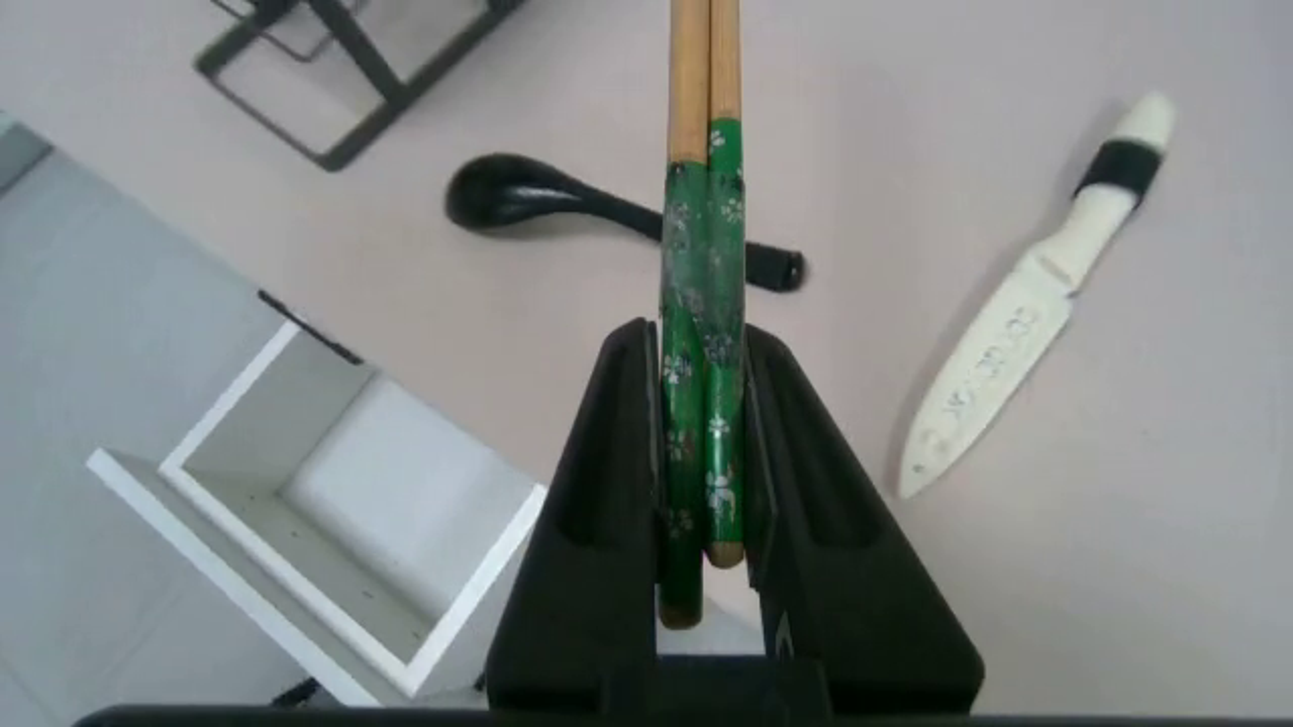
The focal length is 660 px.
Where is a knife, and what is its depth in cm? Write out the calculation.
Location: (1017, 326)
Opposite edges: (1007, 278), (1065, 321)
Span in pixels = sqrt((1065 - 1007)^2 + (321 - 278)^2) = 72 px
True span: about 3.0 cm
Depth = focal length * true span / span in pixels = 660 * 3.0 / 72 = 27.5 cm
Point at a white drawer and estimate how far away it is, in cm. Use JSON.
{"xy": [344, 511], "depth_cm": 70.4}
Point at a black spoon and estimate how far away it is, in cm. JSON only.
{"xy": [510, 190], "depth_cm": 29.8}
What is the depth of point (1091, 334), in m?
0.284
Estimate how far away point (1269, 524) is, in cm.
24.6
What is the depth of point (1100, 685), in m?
0.228
